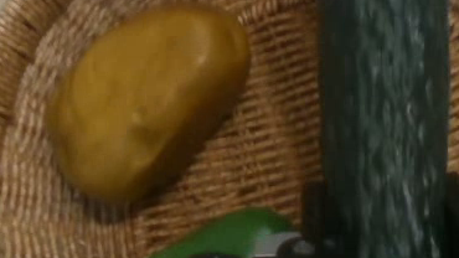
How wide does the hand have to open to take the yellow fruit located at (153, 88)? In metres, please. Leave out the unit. 0.062
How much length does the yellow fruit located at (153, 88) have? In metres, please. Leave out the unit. 0.090
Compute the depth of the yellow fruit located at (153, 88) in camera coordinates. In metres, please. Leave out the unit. 0.289
